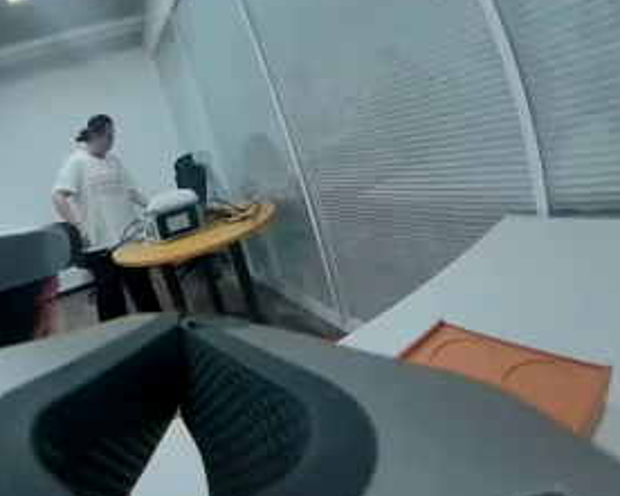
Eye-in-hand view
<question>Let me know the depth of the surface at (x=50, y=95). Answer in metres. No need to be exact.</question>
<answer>2.65 m</answer>
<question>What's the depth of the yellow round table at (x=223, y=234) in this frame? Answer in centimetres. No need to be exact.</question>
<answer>165 cm</answer>
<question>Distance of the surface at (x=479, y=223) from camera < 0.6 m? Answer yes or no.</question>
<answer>No</answer>
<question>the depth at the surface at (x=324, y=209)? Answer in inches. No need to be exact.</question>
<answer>69 in</answer>
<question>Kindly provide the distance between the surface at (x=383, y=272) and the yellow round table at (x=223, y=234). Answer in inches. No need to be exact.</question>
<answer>29 in</answer>
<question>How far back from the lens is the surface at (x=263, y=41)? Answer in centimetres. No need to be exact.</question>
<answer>147 cm</answer>
